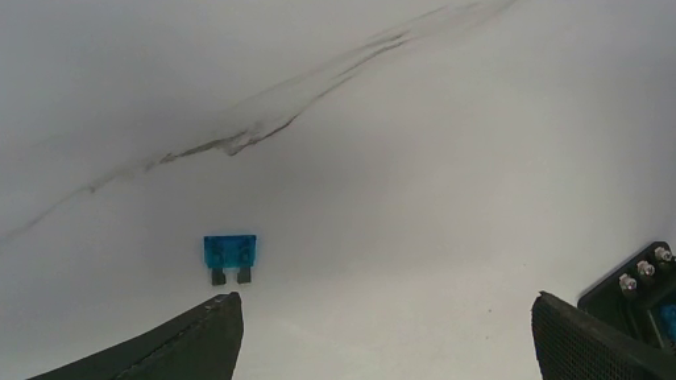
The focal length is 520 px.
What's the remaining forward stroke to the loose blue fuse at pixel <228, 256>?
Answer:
Around 3.6 cm forward.
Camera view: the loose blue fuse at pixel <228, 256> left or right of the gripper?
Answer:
For the loose blue fuse at pixel <228, 256>, it's left.
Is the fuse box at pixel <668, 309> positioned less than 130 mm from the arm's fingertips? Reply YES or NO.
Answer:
NO
